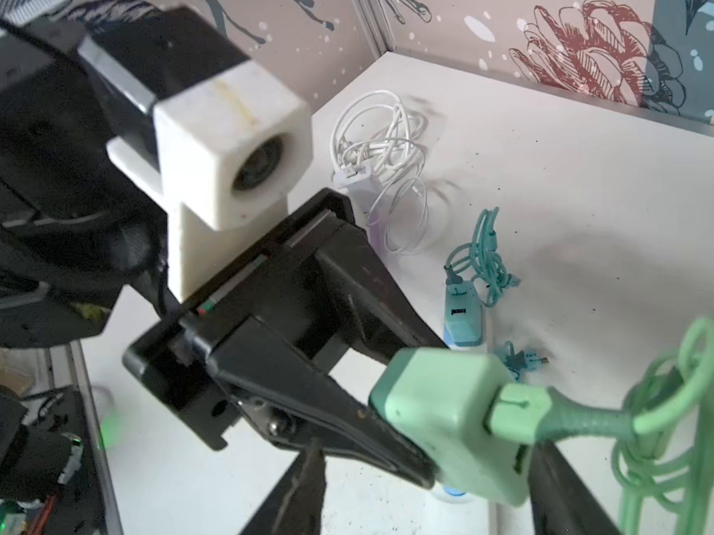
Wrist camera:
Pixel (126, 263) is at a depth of 215 millimeters.
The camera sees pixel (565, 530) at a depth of 71 millimeters.
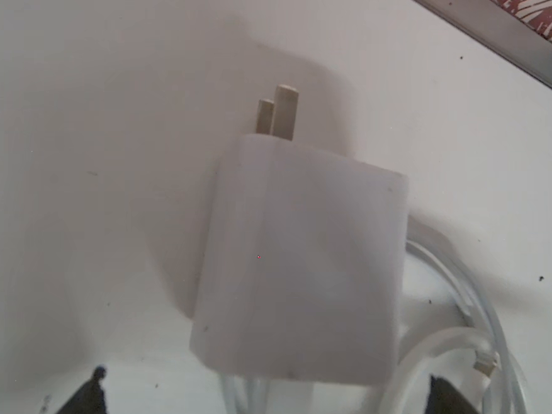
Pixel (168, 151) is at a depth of 116 millimeters.
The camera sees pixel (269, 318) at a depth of 96 millimeters.
